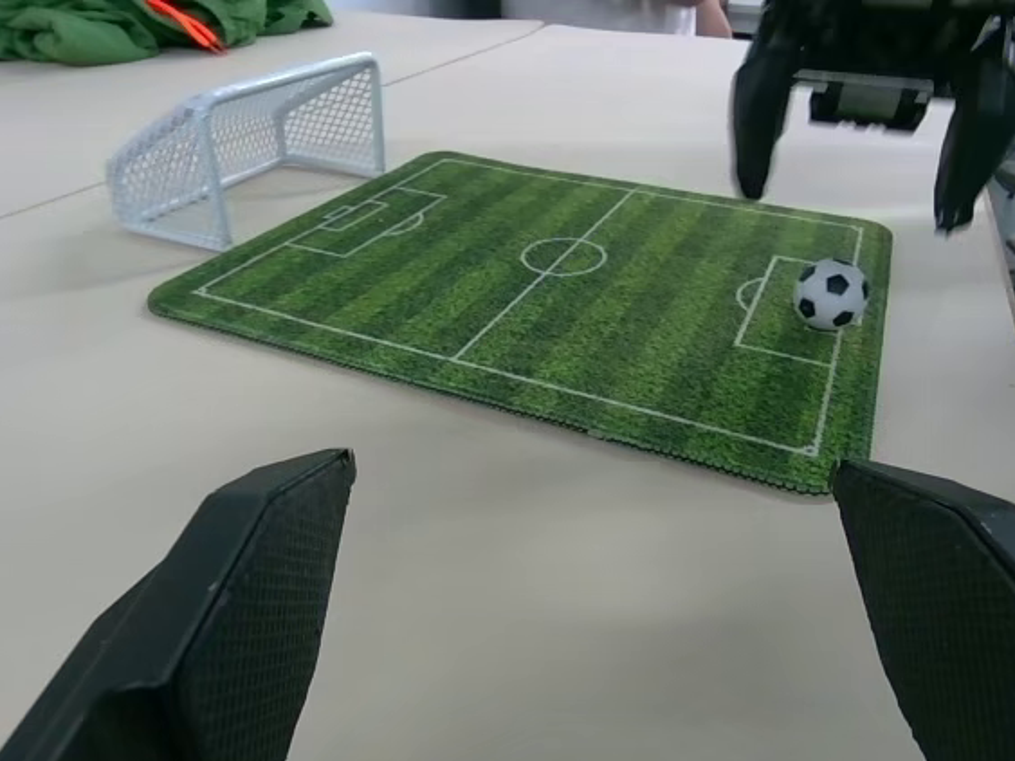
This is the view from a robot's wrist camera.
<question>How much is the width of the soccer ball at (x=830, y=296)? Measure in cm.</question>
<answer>2.2 centimetres</answer>
